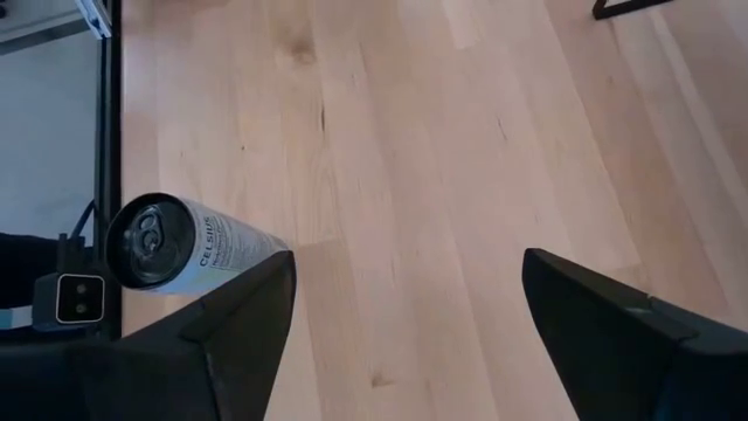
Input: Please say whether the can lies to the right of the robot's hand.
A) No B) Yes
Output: A) No
